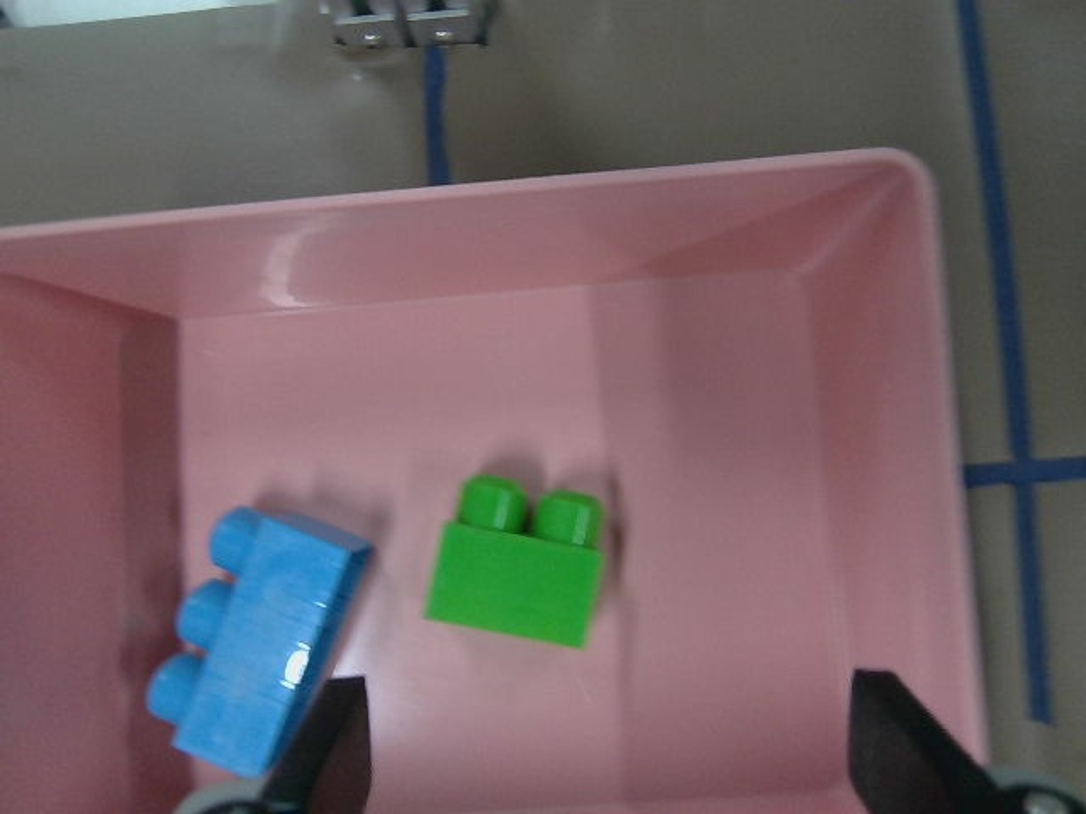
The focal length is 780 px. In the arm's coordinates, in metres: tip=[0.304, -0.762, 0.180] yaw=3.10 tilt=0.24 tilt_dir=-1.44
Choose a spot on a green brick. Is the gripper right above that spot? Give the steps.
Green brick: at (515, 580)
Going straight down, the gripper lands at: (597, 614)
Gap right in the image: about -0.032 m
Gap up in the image: about 0.013 m
Image right, in the arm's axes = (cos(yaw), sin(yaw)) = (cos(3.10), sin(3.10)) = (-0.999, 0.042)
Image up, in the arm's axes = (-sin(yaw), cos(yaw)) = (-0.042, -0.999)
Move = gap right * image right + gap up * image up = -0.032 * (-0.999, 0.042) + 0.013 * (-0.042, -0.999) = (0.031, -0.014) m
Target = tip + move = (0.304, -0.762) + (0.031, -0.014) = (0.335, -0.776) m
Distance to move = sqrt(0.031^2 + (-0.014)^2) = 0.034 m
Lined up (within 0.02 m)? 0.034 >= 0.02, so no
